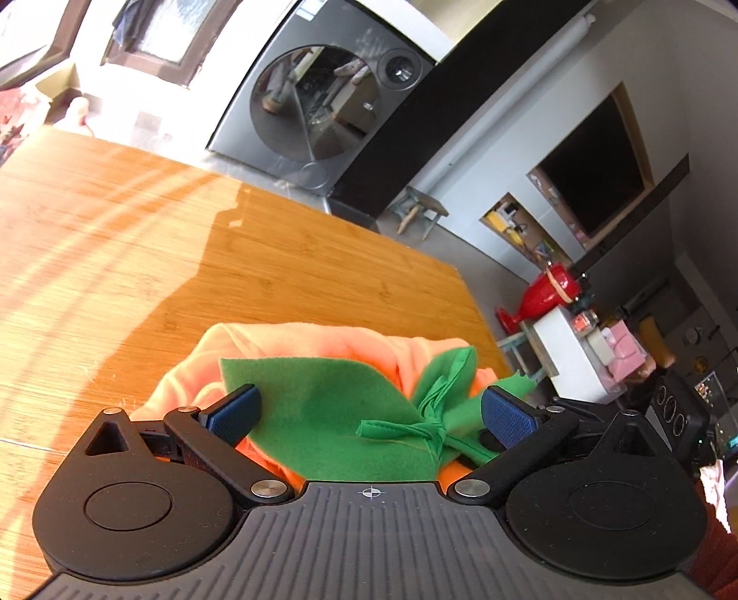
Relative to the point at 381,226, the point at 537,211 is further back by 0.93 m.
Checking the point at 313,19 against the point at 605,308, the farther from the camera turns out to be the point at 605,308.
The z-distance from the camera to the point at 648,240 is 3.70 m.
The point at 659,236 lies at roughly 3.71 m from the camera.
Straight-line distance, the point at 537,211 to the point at 381,226: 1.75 m.
